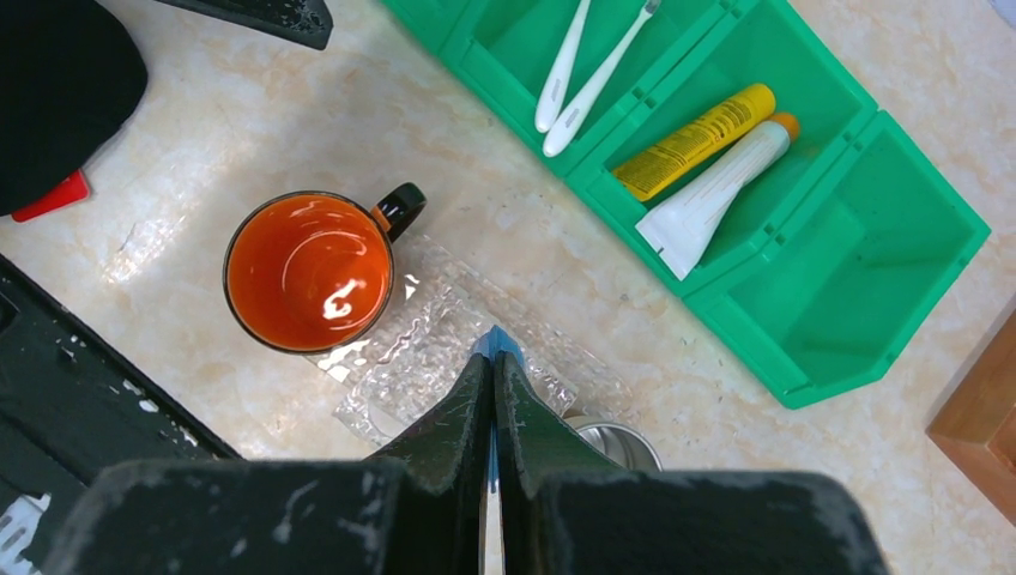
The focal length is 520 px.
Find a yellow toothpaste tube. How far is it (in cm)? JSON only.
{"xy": [685, 149], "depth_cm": 36.9}
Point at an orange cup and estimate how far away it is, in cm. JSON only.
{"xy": [308, 270], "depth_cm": 35.2}
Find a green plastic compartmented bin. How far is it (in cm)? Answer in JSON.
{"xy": [852, 234], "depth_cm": 42.9}
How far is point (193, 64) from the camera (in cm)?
35.6
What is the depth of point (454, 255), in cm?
37.8
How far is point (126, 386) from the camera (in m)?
0.338
